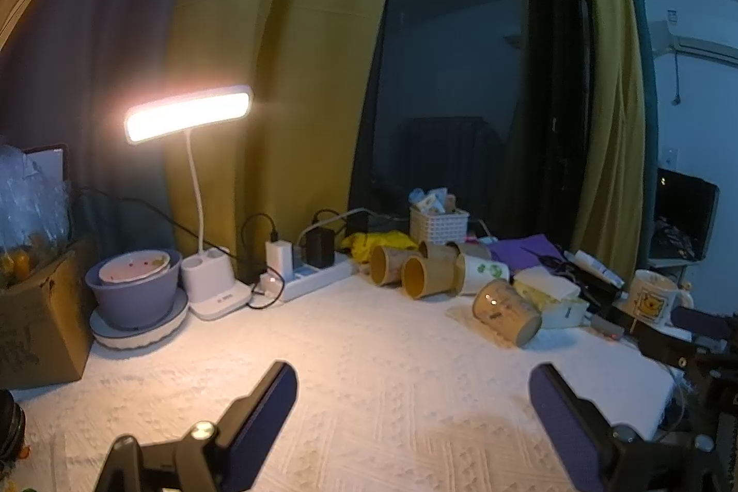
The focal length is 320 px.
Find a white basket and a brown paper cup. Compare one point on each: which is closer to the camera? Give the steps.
White basket: at (440, 228), depth ≈ 62.4 cm
Brown paper cup: at (423, 275), depth ≈ 52.7 cm
Compare the depths: 52.7 < 62.4
Closer to the camera: brown paper cup
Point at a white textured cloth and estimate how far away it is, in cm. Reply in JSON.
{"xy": [414, 482], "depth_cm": 22.0}
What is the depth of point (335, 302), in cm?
49.6
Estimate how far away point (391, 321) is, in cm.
45.8
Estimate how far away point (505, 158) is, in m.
1.063
